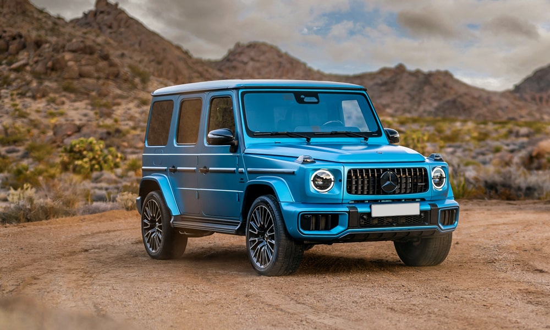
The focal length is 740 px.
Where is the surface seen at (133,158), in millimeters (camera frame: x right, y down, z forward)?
(-5563, -248, 29078)

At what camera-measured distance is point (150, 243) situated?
32.1 ft

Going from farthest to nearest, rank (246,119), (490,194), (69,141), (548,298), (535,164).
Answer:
(69,141), (535,164), (490,194), (246,119), (548,298)

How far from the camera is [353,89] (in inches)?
355

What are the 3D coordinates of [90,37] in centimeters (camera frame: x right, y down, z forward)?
(-1668, -1151, 6694)

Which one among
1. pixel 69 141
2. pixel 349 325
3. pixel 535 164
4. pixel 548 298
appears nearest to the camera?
pixel 349 325

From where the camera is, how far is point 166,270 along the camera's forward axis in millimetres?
8430

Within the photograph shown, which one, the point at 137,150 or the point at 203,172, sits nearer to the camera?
the point at 203,172

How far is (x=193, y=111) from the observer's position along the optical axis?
9.13 meters

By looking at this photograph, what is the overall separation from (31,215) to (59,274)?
23.5ft

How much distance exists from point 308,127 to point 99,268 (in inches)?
115

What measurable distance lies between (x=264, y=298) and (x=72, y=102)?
4309 cm

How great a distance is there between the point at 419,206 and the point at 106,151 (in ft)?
92.7

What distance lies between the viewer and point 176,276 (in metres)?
7.93

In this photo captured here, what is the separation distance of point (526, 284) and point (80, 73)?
47323 mm

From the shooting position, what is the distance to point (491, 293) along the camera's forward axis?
6582mm

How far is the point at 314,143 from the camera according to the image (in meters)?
8.12

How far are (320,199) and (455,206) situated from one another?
1.61 m

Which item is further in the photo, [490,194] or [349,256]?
[490,194]

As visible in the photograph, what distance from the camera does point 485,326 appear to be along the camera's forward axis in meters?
5.30

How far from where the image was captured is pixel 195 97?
909cm

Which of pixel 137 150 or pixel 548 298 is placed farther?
pixel 137 150

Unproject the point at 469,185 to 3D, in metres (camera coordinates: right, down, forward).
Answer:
(5.11, 0.53, 19.45)
